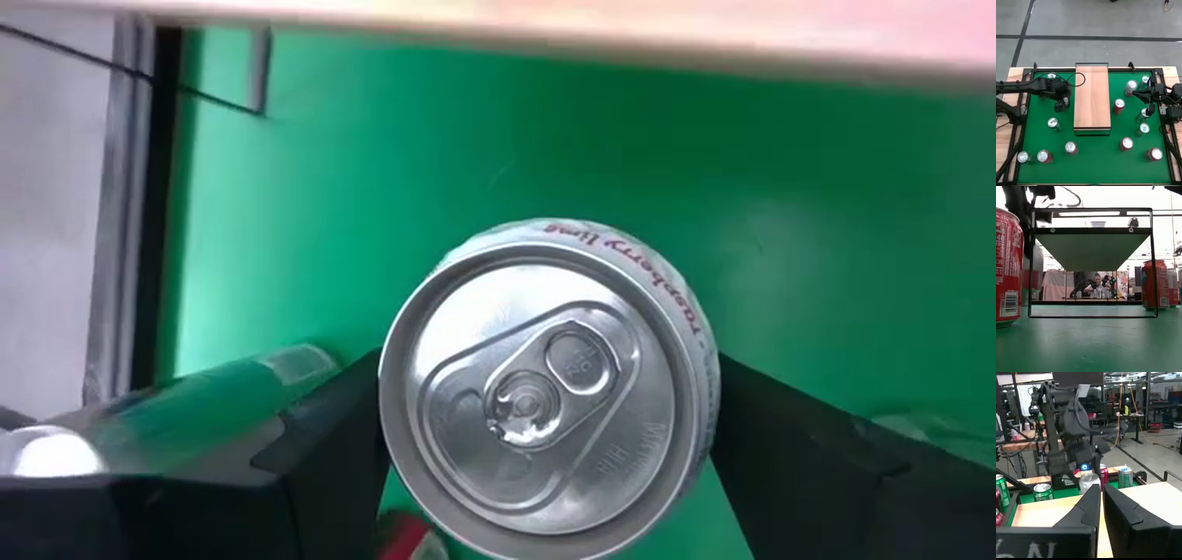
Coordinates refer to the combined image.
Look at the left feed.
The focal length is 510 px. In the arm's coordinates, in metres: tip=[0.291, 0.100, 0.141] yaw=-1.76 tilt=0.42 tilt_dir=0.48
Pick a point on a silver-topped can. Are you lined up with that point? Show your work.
Silver-topped can: pixel (544, 375)
Going straight down, the gripper lands at: (548, 372)
Offset right in the image: about 0.005 m
Offset up in the image: about 0.005 m
Image right, in the arm's axes = (cos(yaw), sin(yaw)) = (cos(-1.76), sin(-1.76)) = (-0.188, -0.982)
Image up, in the arm's axes = (-sin(yaw), cos(yaw)) = (0.982, -0.188)
Move = offset right * image right + offset up * image up = 0.005 * (-0.188, -0.982) + 0.005 * (0.982, -0.188) = (0.004, -0.006) m
Goal = tip + move = (0.291, 0.100) + (0.004, -0.006) = (0.295, 0.094) m
Distance to move = sqrt(0.004^2 + (-0.006)^2) = 0.007 m
Lined up (within 0.02 m)? 0.007 < 0.02, so yes
